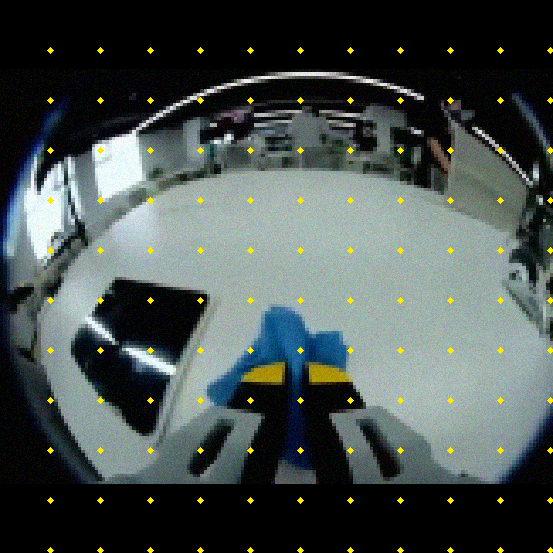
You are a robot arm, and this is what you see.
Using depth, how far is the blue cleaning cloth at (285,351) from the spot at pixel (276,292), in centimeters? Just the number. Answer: 8.0
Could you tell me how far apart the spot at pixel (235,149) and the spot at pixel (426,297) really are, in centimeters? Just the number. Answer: 217.9
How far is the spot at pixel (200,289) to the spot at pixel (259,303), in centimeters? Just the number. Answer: 7.5
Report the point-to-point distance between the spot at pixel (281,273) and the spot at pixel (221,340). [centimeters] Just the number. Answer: 9.8
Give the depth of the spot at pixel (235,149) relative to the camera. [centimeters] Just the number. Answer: 158.7
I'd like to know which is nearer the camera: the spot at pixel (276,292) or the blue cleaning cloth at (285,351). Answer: blue cleaning cloth at (285,351)
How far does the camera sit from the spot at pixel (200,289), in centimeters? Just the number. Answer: 18.9
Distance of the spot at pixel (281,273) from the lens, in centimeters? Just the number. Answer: 20.4
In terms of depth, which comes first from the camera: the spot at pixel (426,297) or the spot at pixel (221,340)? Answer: spot at pixel (221,340)
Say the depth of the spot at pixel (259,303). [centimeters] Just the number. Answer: 17.2
